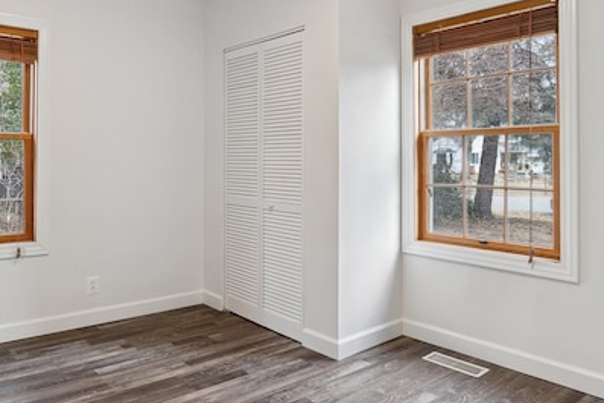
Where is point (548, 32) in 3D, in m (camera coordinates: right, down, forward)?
(1.39, -0.97, 3.07)

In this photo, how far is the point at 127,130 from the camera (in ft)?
13.0

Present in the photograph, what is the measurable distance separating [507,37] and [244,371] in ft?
8.45

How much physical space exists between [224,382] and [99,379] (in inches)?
28.4

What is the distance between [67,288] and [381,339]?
2277 millimetres

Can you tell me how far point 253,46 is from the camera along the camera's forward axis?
391 centimetres

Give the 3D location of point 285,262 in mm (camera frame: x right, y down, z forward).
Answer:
(-131, 433, 3792)

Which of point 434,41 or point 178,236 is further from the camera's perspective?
point 178,236

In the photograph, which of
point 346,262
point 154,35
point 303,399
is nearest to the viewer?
point 303,399

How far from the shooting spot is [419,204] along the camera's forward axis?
3.82 metres

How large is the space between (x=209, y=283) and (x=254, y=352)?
1.15 m

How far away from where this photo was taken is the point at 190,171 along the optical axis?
14.5ft

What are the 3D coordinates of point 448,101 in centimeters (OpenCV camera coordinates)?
(98, -69, 363)

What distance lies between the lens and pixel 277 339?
3.75 m

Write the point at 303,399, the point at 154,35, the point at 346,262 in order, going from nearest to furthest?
the point at 303,399, the point at 346,262, the point at 154,35

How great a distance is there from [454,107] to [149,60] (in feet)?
7.74

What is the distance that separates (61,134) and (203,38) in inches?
60.2

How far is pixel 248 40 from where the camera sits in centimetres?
393

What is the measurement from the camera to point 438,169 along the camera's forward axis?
3746mm

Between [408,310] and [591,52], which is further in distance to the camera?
[408,310]

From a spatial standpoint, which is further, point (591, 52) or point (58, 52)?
point (58, 52)

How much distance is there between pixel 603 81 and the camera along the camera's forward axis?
2.89 meters

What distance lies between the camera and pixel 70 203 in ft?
12.1
